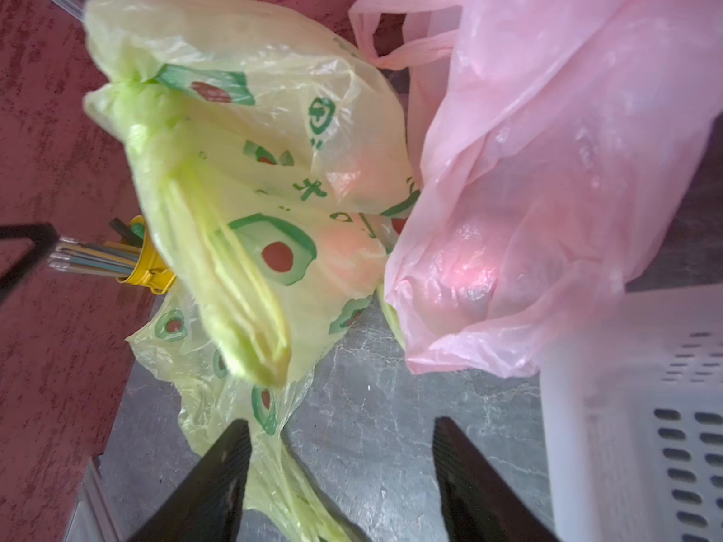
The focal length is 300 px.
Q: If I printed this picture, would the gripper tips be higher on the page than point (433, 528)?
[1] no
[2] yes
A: 2
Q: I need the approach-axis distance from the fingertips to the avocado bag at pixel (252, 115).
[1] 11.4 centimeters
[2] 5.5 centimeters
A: 1
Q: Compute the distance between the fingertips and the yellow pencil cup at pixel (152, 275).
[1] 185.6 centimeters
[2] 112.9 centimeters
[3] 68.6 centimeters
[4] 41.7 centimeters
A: 4
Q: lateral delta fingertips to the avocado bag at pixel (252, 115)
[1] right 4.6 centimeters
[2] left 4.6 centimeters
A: 2
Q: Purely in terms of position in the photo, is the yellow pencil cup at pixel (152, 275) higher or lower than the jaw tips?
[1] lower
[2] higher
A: 2
